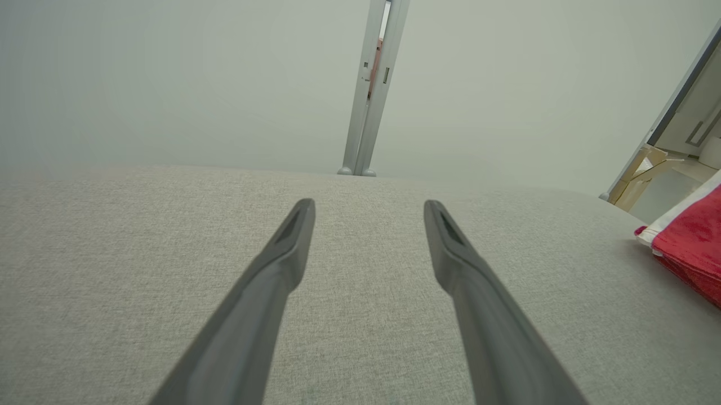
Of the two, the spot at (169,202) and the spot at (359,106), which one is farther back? spot at (359,106)
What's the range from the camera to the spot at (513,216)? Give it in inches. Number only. 15
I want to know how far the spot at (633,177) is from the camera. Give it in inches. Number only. 40
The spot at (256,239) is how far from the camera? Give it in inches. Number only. 10
